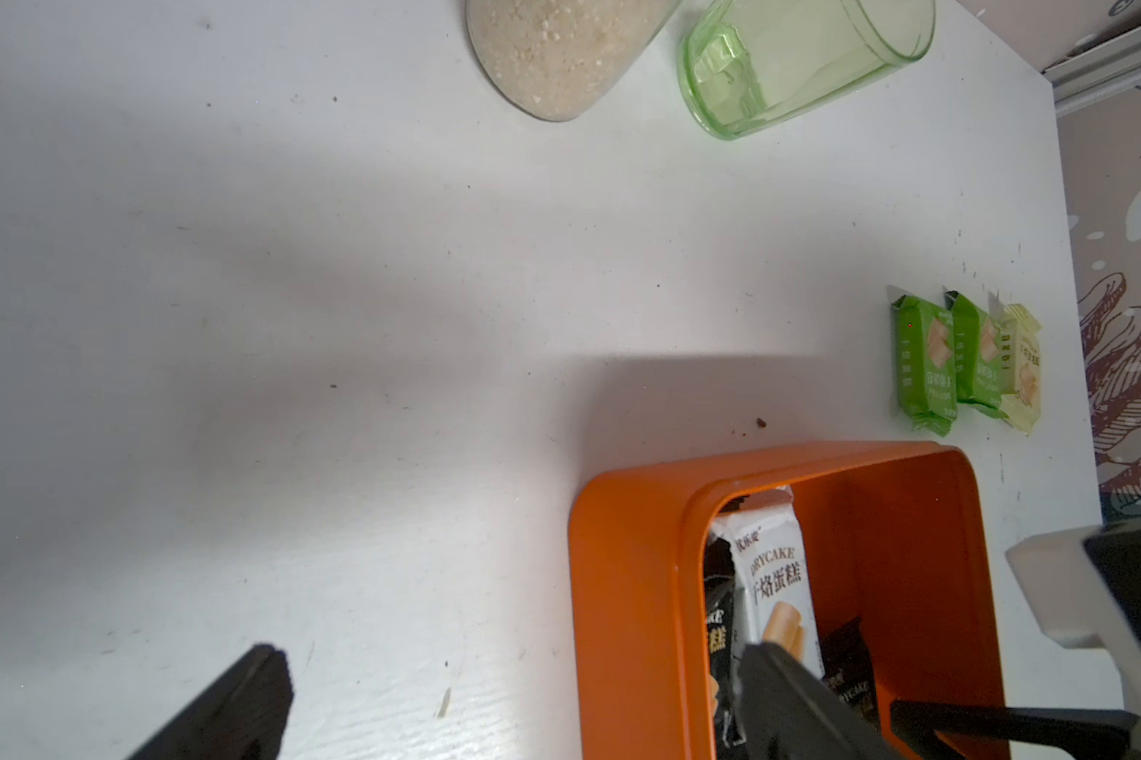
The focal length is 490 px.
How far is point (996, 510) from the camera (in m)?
0.364
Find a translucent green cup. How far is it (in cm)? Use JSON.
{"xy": [810, 23], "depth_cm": 18.3}
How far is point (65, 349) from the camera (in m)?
0.121
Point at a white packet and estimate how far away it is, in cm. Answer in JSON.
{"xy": [762, 532], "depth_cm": 18.6}
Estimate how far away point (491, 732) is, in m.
0.165
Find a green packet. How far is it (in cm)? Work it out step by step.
Location: (976, 331)
Edge pixels: (972, 302), (983, 412)
Span in the image = sqrt((983 - 972)^2 + (412 - 302)^2) = 111 px
True span: about 7.3 cm
Distance from the camera = focal length * true span / span in the image = 490 * 7.3 / 111 = 32.2 cm
